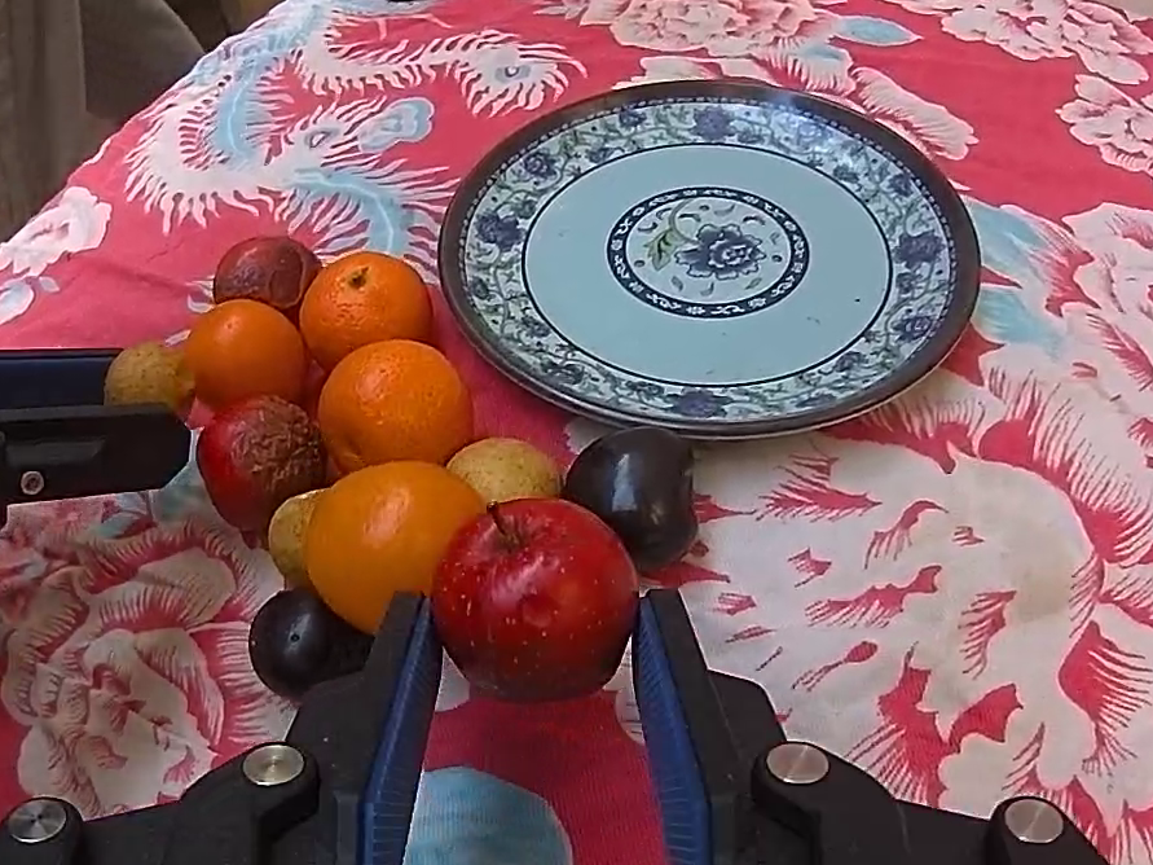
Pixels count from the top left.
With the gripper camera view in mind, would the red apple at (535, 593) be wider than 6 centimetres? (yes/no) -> no
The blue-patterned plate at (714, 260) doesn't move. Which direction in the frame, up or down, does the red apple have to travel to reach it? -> up
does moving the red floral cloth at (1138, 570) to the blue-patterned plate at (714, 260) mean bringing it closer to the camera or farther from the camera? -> farther
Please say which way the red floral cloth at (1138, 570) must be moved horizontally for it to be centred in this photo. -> left
